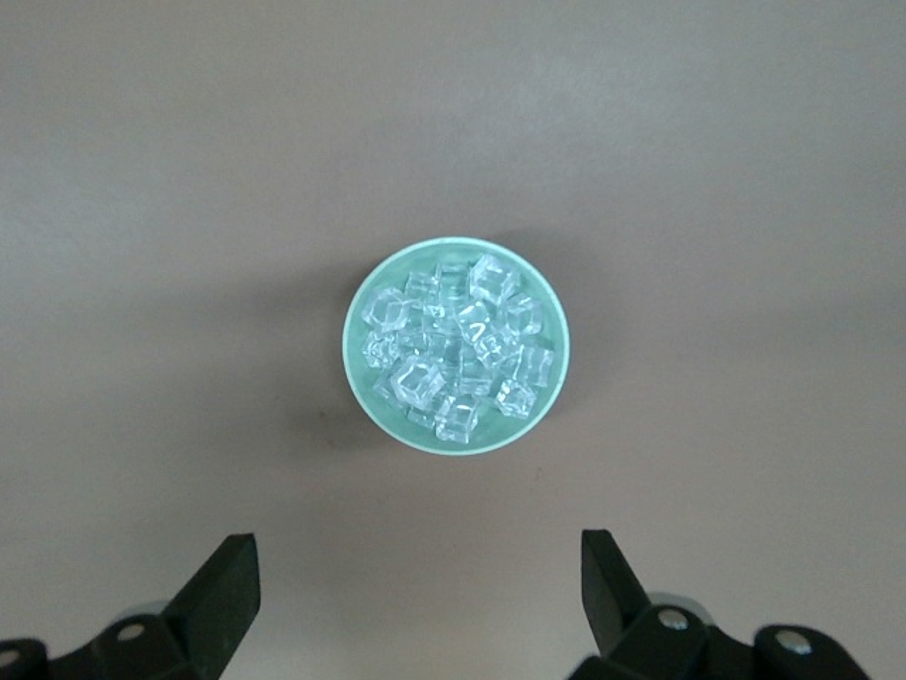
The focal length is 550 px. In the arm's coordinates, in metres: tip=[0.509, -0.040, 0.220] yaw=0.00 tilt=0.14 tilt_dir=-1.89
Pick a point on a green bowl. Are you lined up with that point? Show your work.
Green bowl: pixel (499, 431)
Spot straight below the gripper: (448, 364)
Offset right in the image ≈ 0.031 m
Offset up in the image ≈ -0.041 m
Image right, in the arm's axes = (cos(yaw), sin(yaw)) = (cos(0.00), sin(0.00)) = (1.000, 0.000)
Image up, in the arm's axes = (-sin(yaw), cos(yaw)) = (0.000, 1.000)
Move = offset right * image right + offset up * image up = 0.031 * (1.000, 0.000) + (-0.041) * (0.000, 1.000) = (0.031, -0.041) m
Goal = tip + move = (0.509, -0.040) + (0.031, -0.041) = (0.540, -0.081) m
Distance to move = sqrt(0.031^2 + (-0.041)^2) = 0.051 m
Lined up (within 0.02 m)? 0.051 >= 0.02, so no
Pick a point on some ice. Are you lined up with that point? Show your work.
Ice: pixel (491, 276)
Spot straight below the gripper: (448, 364)
Offset right in the image ≈ 0.026 m
Offset up in the image ≈ 0.056 m
Image right, in the arm's axes = (cos(yaw), sin(yaw)) = (cos(0.00), sin(0.00)) = (1.000, 0.000)
Image up, in the arm's axes = (-sin(yaw), cos(yaw)) = (0.000, 1.000)
Move = offset right * image right + offset up * image up = 0.026 * (1.000, 0.000) + 0.056 * (0.000, 1.000) = (0.026, 0.056) m
Goal = tip + move = (0.509, -0.040) + (0.026, 0.056) = (0.535, 0.016) m
Distance to move = sqrt(0.026^2 + 0.056^2) = 0.062 m
Lined up (within 0.02 m)? 0.062 >= 0.02, so no
